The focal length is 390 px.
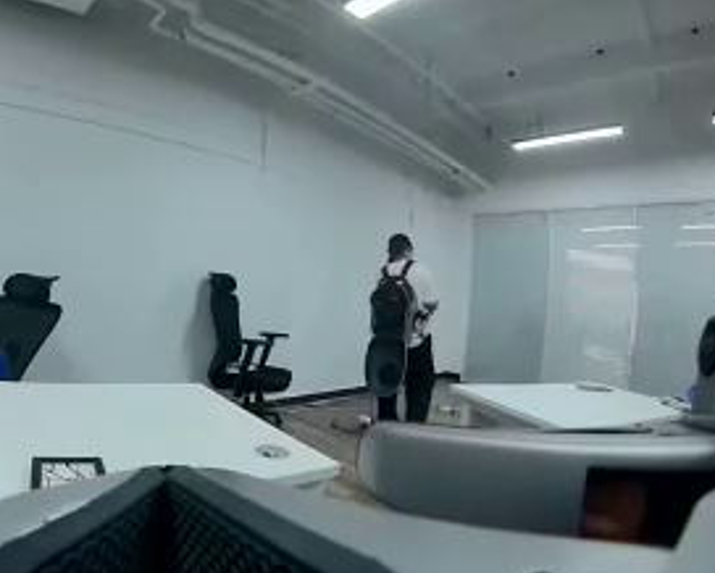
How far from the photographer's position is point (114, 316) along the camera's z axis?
234.0 centimetres

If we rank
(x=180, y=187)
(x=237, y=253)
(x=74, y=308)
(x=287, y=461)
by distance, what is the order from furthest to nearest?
(x=237, y=253)
(x=180, y=187)
(x=74, y=308)
(x=287, y=461)

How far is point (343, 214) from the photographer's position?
14.091 ft

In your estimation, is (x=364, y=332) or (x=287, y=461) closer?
(x=287, y=461)

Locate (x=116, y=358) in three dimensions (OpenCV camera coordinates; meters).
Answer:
(-1.591, 0.532, 2.366)

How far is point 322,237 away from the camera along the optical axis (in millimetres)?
4040

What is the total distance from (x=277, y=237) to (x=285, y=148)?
33.76 inches

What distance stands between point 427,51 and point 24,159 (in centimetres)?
417.5

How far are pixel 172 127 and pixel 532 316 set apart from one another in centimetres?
510.3

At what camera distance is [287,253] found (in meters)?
3.669

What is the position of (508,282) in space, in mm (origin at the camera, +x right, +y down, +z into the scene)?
(2123, -47, 6038)

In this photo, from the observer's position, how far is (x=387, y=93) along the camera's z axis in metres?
4.574

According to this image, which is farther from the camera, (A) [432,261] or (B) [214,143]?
(A) [432,261]

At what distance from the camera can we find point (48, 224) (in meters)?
1.932

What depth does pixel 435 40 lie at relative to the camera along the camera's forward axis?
4110mm

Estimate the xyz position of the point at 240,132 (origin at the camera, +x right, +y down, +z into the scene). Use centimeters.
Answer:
(-91.3, -132.5, 319.6)

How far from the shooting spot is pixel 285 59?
2.782 metres

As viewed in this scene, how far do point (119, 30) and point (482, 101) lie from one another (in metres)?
4.560

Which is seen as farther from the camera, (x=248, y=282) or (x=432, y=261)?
(x=432, y=261)

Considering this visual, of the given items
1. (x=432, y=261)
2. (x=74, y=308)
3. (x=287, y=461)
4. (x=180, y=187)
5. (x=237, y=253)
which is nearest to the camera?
(x=287, y=461)

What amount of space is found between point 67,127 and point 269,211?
186.0cm

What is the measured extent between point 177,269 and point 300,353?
157.4 cm

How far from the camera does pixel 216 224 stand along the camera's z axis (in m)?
3.017
